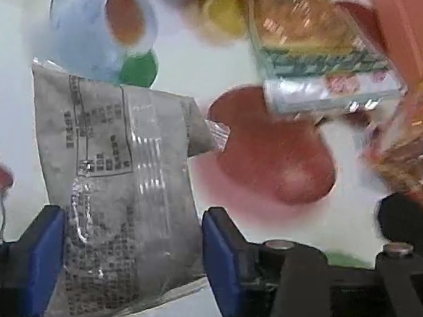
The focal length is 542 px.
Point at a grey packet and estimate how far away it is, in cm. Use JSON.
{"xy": [118, 188], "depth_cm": 15.7}
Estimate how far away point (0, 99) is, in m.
0.285
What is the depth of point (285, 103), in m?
0.331
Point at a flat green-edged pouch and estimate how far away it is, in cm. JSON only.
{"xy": [317, 31], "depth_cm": 38.1}
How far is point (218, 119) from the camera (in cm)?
31.8
